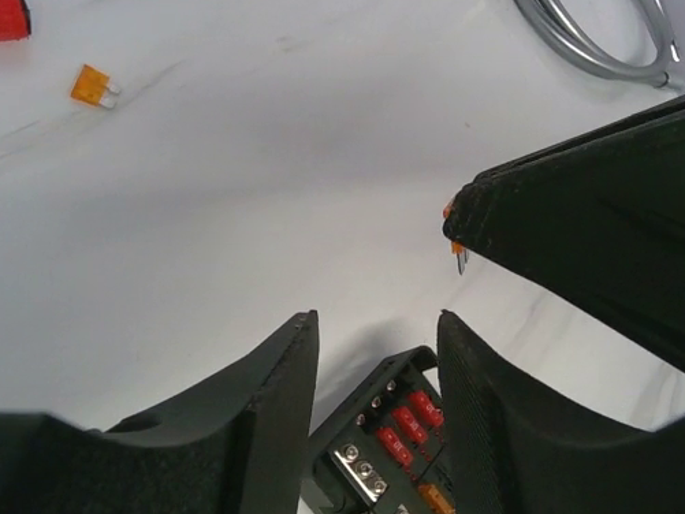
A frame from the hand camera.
(1) Find the distance between the surface at (301, 19) and the camera. Round it. Tell me briefly.
Solution: Somewhere near 34 centimetres.
(2) From where the camera stands, is the surface at (391, 26) or the surface at (4, 161) closer? Answer in a sentence.
Solution: It looks like the surface at (4, 161) is nearer.
(3) Is the surface at (282, 399) in front of the surface at (373, 432), as seen from the camera?
Solution: Yes
(4) ok so the surface at (34, 197) and the surface at (510, 418), which one is further away from the camera in this shot
Answer in a sentence.
Solution: The surface at (34, 197), it's more distant.
(5) how far is the surface at (34, 197) from the surface at (301, 19) in real life
Round it. Answer in a sentence.
Solution: My estimate is 19 centimetres.
(6) What is the direct line distance between the surface at (282, 399) and the surface at (391, 26)? Round it. Tell me briefly.
Solution: Around 34 centimetres, point to point.
